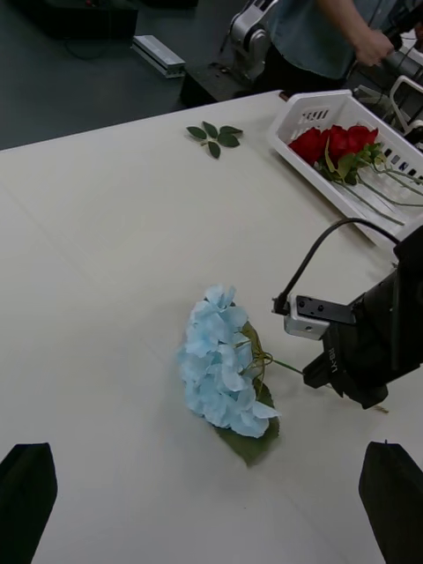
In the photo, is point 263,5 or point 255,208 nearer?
point 255,208

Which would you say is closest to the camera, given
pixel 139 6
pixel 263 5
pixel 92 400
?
pixel 92 400

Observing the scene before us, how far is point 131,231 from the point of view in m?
0.503

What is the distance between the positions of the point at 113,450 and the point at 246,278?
298mm

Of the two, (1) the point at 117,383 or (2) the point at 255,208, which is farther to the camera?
(2) the point at 255,208

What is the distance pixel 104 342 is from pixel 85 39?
2657mm

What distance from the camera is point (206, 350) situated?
14.37 inches

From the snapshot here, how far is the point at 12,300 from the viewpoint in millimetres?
386

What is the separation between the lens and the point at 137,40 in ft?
7.896

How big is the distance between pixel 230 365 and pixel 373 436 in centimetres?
24.0

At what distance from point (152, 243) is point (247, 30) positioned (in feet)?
5.899

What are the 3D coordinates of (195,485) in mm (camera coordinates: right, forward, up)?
(-14, 341, -202)

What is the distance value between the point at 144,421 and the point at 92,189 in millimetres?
350

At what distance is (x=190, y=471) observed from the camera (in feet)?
1.140

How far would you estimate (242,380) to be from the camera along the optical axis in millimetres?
348

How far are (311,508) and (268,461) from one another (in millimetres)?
64

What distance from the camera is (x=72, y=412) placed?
34.1 cm

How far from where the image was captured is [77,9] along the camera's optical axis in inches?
83.39

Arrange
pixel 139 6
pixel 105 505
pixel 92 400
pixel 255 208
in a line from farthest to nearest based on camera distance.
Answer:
pixel 139 6
pixel 255 208
pixel 92 400
pixel 105 505

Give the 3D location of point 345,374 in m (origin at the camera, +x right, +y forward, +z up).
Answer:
(0.137, 0.348, -0.094)

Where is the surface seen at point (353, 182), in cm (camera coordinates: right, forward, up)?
(33.0, 78.8, 22.8)

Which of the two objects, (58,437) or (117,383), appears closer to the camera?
(58,437)

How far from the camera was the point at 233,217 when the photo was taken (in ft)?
1.968
